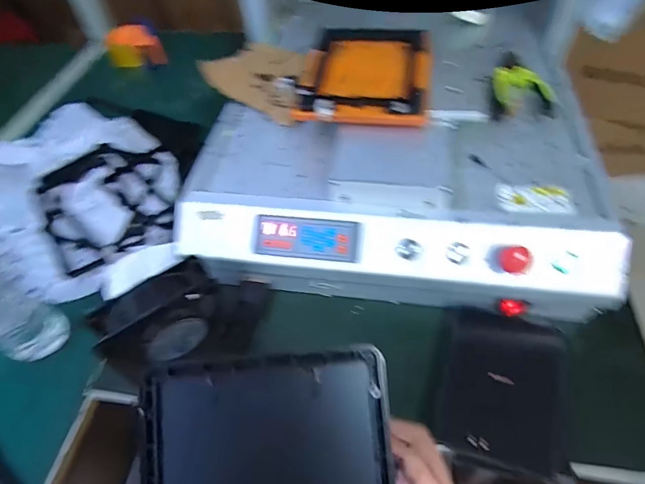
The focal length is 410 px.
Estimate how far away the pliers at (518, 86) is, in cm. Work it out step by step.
Edge pixels: (511, 51), (511, 114)
Physical size parallel to the image plane: about 8.3 cm
Size in pixels = 114 - 51 = 63 px
Distance = focal length * physical size / size in pixels = 410 * 8.3 / 63 = 54.0 cm
